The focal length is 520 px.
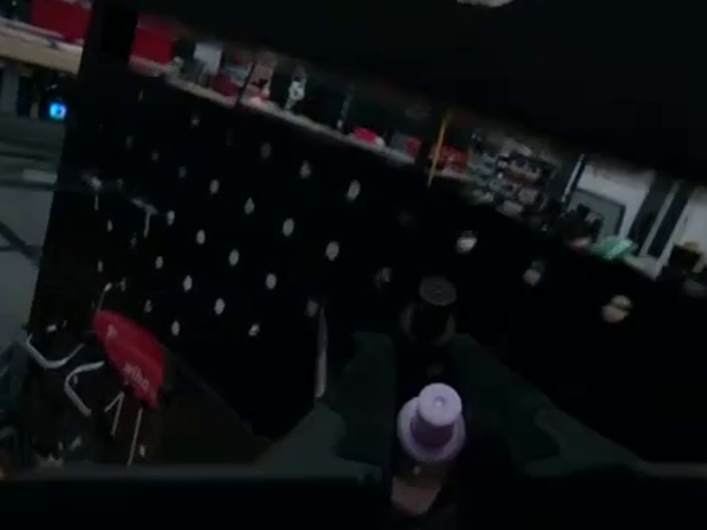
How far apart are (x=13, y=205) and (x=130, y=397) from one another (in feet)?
10.536

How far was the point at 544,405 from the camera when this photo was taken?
72 millimetres

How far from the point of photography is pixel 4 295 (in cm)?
219.4

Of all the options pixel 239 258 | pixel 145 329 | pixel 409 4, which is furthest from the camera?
pixel 145 329

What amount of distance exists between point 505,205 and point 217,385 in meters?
0.200

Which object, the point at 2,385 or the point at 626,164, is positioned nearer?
the point at 626,164

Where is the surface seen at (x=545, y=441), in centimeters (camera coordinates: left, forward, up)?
(-2.3, 6.2, -2.1)

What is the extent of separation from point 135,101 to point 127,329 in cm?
15.7

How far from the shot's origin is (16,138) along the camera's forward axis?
7.506 ft

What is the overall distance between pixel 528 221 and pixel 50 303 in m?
0.387

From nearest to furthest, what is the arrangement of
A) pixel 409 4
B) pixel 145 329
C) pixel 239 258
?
pixel 409 4 < pixel 239 258 < pixel 145 329

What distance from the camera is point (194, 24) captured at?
17.7 centimetres

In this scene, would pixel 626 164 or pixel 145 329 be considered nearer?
pixel 626 164

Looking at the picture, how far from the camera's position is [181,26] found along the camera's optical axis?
0.184 meters

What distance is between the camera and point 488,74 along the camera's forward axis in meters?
0.118

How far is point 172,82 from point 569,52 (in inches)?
11.37

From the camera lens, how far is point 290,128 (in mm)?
279

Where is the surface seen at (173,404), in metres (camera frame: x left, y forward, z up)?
(0.098, 0.282, -0.076)

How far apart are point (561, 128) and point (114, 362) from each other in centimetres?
28.4

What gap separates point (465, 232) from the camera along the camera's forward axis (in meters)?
0.224

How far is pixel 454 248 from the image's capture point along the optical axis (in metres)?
0.227

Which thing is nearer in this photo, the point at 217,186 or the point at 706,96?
the point at 706,96

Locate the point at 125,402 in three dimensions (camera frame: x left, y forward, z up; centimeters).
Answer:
(15.9, 36.2, -9.7)
